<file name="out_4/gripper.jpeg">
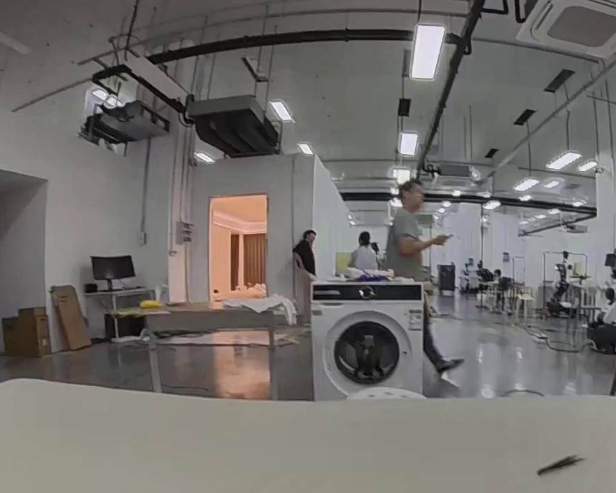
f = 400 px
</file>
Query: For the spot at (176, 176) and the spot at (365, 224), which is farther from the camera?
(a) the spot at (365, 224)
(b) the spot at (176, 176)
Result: a
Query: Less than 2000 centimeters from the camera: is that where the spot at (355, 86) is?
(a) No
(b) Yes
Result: b
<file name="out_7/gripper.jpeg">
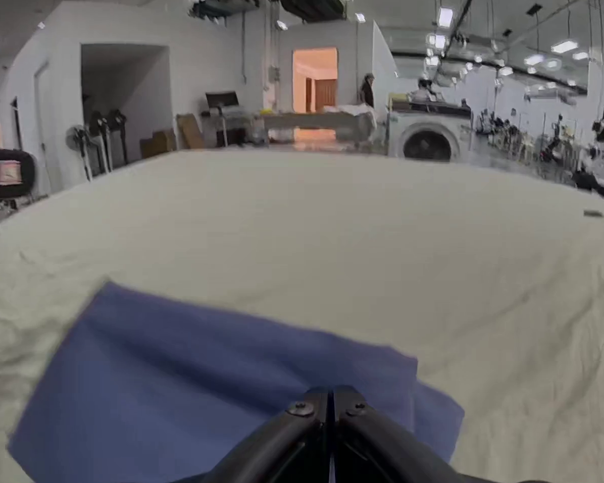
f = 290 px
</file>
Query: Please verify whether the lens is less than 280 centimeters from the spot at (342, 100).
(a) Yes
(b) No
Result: b
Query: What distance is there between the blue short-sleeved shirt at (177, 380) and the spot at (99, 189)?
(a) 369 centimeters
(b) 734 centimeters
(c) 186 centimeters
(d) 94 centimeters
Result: d
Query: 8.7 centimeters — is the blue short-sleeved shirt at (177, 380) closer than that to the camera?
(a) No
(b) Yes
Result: a
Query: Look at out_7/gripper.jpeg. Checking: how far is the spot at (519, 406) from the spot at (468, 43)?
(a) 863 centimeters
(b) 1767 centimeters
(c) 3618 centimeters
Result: a
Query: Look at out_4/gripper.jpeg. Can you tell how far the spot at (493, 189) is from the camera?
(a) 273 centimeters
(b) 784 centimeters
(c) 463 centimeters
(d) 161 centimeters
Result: b
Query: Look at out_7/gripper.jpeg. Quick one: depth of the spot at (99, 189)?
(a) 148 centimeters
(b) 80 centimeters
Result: b
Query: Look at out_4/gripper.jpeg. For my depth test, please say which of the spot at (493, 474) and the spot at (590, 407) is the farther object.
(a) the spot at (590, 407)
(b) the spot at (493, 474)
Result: a
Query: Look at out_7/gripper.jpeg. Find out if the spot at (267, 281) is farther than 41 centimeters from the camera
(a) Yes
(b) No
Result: b
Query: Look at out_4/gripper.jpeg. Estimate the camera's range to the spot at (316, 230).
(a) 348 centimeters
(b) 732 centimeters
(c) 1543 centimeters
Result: b
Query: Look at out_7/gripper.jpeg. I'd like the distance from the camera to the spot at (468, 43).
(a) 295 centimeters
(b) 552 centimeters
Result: b
